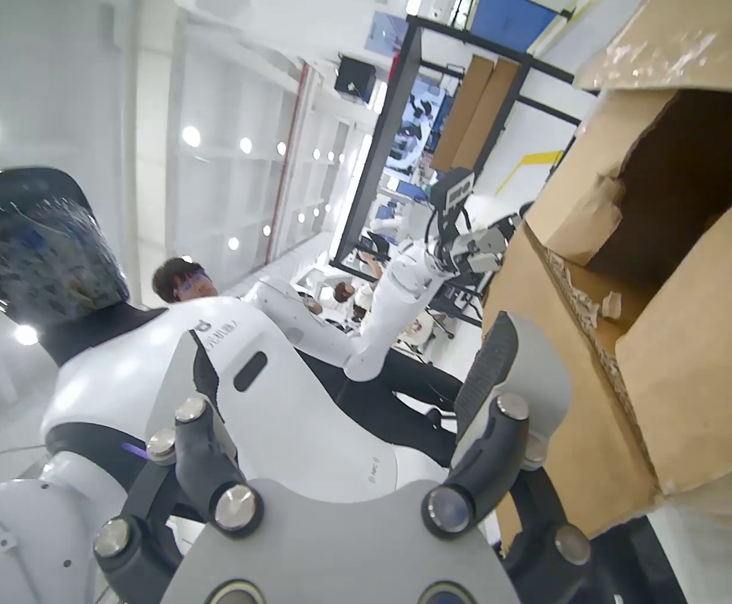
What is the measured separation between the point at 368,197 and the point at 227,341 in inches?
32.37

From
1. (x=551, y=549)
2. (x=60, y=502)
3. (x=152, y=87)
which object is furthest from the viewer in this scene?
(x=152, y=87)

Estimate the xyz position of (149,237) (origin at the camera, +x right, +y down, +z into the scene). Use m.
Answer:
(-2.865, -0.815, 3.562)

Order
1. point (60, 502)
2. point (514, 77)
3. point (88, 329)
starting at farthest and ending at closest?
point (514, 77) → point (88, 329) → point (60, 502)

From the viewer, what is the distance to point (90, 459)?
0.805 feet

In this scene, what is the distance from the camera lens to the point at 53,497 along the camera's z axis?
21.3 centimetres

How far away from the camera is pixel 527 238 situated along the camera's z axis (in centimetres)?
29.7

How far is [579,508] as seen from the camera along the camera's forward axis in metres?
0.14

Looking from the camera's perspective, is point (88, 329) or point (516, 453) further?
point (88, 329)

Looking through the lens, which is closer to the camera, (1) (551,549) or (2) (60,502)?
(1) (551,549)

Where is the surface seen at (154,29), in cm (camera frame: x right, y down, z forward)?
(-217.8, -282.8, 260.7)

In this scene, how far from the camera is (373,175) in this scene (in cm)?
100.2

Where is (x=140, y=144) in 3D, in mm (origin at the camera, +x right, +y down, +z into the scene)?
(-2666, -1838, 3119)

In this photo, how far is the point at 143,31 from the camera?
2613 millimetres

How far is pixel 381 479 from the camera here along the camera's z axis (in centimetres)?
40.6

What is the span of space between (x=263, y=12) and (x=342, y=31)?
0.95m

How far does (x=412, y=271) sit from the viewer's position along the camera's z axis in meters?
0.57

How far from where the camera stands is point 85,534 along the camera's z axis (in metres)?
0.21

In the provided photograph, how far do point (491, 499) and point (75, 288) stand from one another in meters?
0.49

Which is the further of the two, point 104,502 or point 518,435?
point 104,502

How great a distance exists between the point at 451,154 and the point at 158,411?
102.1 centimetres

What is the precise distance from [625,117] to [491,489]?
0.863 feet

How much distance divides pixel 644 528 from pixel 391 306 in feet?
1.60
